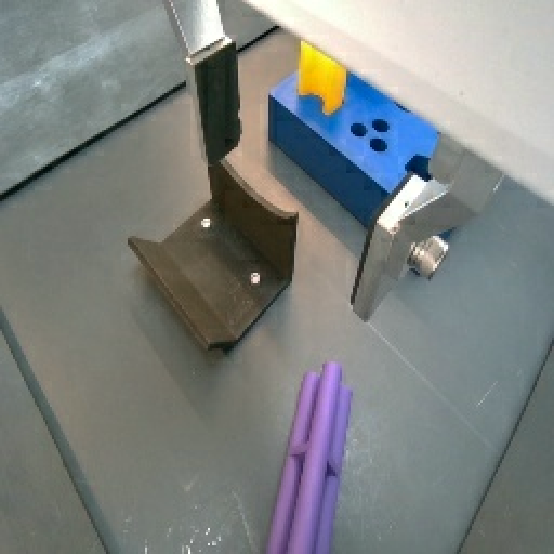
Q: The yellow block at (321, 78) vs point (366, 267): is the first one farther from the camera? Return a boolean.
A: true
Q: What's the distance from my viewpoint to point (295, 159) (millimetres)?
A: The camera is 416 millimetres from point (295, 159).
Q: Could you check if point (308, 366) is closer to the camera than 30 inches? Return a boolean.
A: true
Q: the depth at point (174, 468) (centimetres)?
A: 26.5 centimetres, roughly.
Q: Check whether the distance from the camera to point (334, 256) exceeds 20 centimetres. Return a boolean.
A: true
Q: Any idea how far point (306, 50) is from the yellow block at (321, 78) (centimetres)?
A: Somewhere around 3.0 centimetres.
